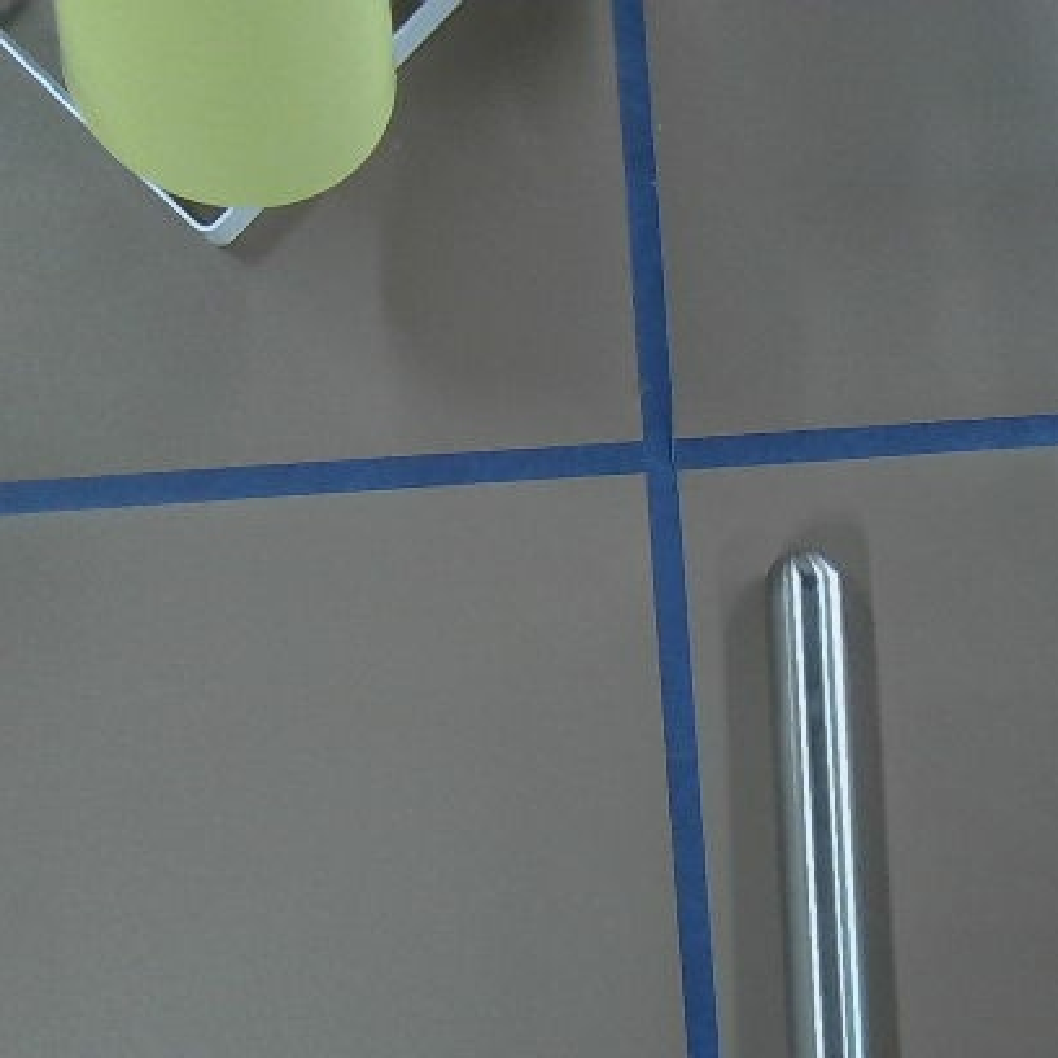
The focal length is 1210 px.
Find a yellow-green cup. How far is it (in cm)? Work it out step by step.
Pixel: (232, 102)
Opposite edges: (79, 103), (392, 103)
Apparent size = 392 - 79 = 313 px
True size ~ 7.1 cm
Depth = focal length * true size / apparent size = 1210 * 7.1 / 313 = 27.4 cm
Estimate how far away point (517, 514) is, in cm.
37.3
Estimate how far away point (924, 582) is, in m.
0.380
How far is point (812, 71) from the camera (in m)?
0.376
